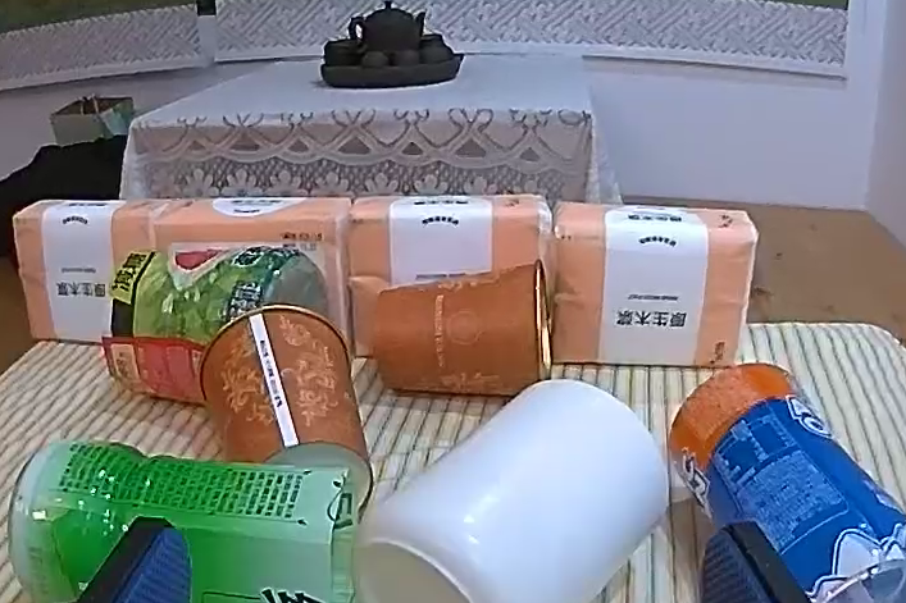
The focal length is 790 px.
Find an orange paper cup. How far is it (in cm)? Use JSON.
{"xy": [477, 333], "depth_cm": 38.0}
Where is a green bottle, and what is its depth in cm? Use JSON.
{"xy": [263, 529], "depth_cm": 23.6}
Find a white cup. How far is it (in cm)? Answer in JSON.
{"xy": [485, 552], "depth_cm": 21.3}
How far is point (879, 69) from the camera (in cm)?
154.6
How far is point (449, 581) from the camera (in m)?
0.211
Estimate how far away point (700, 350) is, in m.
0.424
